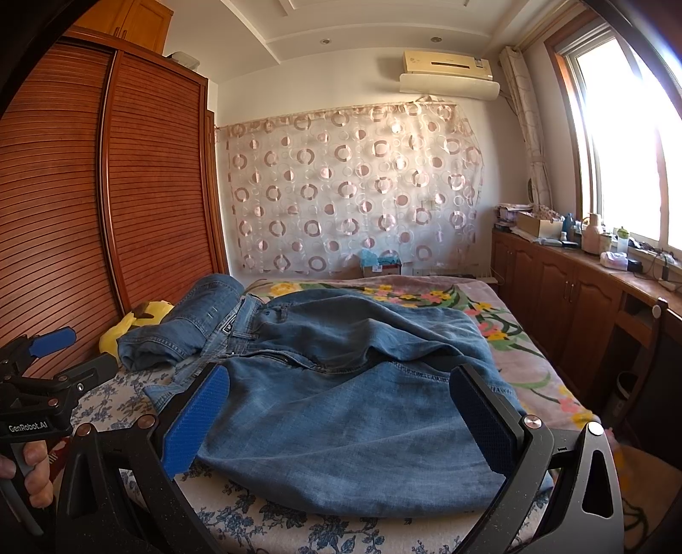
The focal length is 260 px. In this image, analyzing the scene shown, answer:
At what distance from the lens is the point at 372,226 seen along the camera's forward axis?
77.70 inches

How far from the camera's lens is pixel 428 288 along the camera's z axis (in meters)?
1.262

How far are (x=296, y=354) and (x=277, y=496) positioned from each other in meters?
0.234

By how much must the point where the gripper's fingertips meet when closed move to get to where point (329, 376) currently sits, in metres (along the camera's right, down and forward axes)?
(-0.012, 0.077, 0.215)

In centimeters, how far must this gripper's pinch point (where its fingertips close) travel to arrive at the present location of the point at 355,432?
15.6

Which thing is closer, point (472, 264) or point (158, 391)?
point (158, 391)

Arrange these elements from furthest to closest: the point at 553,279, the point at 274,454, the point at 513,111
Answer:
the point at 513,111, the point at 553,279, the point at 274,454

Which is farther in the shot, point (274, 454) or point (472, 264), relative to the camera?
point (472, 264)

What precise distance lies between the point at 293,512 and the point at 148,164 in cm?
123.8

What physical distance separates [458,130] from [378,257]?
4.077ft

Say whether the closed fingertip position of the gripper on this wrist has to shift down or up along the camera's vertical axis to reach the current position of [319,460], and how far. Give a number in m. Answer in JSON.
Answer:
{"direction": "down", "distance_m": 0.113}

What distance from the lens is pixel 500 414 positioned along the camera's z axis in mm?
66

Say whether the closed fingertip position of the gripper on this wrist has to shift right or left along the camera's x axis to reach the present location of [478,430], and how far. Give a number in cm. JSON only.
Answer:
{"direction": "right", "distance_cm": 5.0}

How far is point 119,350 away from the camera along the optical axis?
352 mm

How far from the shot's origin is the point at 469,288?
122.1 centimetres

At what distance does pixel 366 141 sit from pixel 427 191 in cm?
60.8

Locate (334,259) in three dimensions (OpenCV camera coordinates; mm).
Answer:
(-21, -277, 2085)

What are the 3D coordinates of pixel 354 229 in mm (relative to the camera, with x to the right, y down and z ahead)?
(136, -500, 1997)

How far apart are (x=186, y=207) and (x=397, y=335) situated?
1186mm

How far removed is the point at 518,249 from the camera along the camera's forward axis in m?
1.445

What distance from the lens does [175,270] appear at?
101.0 centimetres

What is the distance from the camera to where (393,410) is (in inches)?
10.59

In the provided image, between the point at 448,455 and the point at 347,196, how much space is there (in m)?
1.943

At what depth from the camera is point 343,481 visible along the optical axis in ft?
0.592

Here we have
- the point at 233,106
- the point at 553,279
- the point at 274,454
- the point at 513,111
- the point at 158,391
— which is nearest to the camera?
the point at 274,454

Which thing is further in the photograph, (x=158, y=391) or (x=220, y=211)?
(x=220, y=211)

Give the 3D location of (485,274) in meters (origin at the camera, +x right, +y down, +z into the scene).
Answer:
(1.236, -0.160, 1.922)
